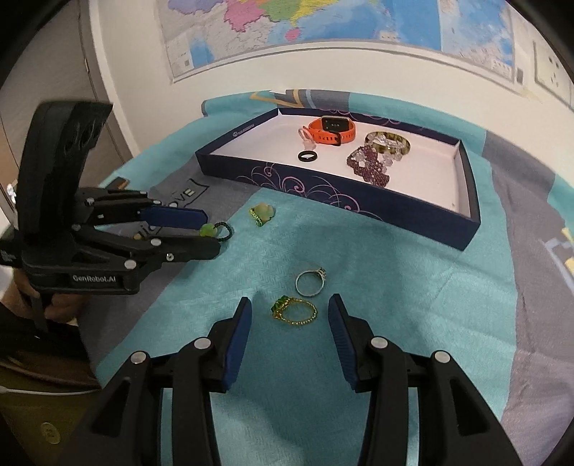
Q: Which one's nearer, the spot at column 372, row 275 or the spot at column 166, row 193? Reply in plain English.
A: Closer: the spot at column 372, row 275
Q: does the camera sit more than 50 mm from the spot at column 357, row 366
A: Yes
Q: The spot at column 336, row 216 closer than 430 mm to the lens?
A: Yes
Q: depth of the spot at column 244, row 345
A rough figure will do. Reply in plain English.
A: Depth: 95 mm.
